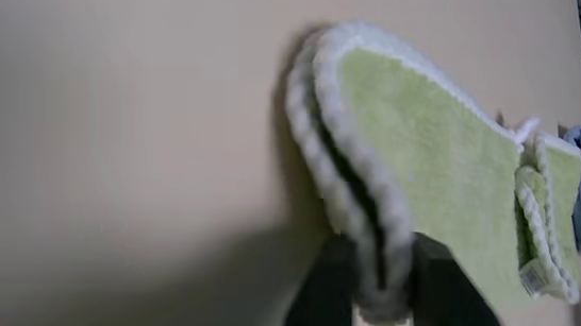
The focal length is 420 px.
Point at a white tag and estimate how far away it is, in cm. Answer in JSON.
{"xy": [533, 277], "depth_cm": 30.0}
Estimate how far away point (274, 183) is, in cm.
13.3
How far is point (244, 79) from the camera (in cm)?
12.8
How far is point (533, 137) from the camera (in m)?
0.320
